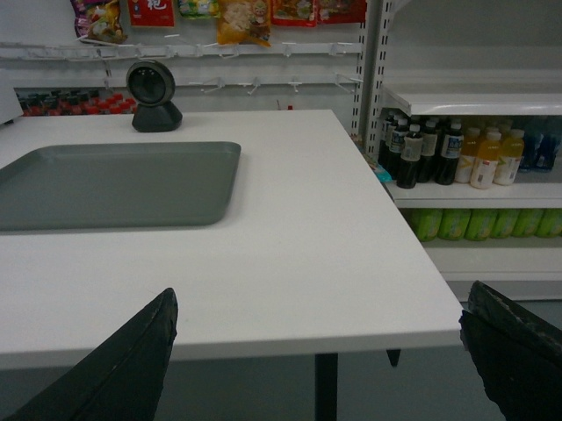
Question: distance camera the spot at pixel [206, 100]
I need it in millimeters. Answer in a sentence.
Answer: I'd say 1284 millimeters.

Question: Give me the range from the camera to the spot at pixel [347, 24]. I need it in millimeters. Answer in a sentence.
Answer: The camera is 1178 millimeters from the spot at pixel [347, 24].

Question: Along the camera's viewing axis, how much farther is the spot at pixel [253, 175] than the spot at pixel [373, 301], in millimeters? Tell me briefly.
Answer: 231 millimeters, approximately.

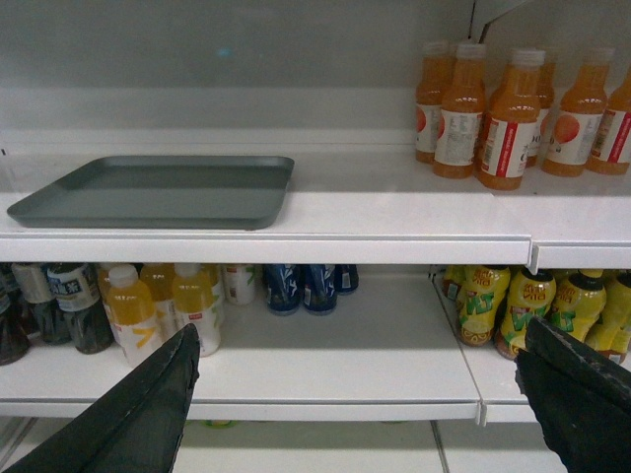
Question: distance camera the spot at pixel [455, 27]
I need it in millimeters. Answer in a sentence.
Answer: I'd say 666 millimeters.

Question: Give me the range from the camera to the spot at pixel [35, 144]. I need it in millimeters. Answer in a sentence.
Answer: The camera is 767 millimeters from the spot at pixel [35, 144].

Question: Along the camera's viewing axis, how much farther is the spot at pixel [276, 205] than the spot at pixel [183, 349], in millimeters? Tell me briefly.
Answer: 439 millimeters, approximately.

